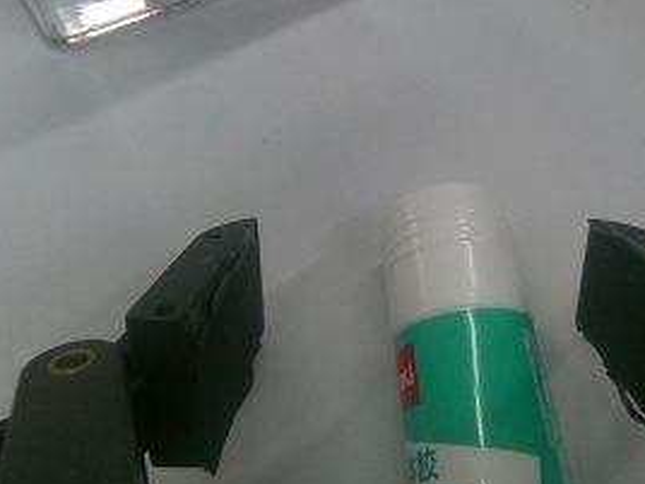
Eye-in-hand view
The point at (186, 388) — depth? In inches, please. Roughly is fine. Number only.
3
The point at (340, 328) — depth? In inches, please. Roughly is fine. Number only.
4
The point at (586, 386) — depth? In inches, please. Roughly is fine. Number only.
4
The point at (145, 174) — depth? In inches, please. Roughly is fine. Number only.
5
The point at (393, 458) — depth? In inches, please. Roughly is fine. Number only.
4
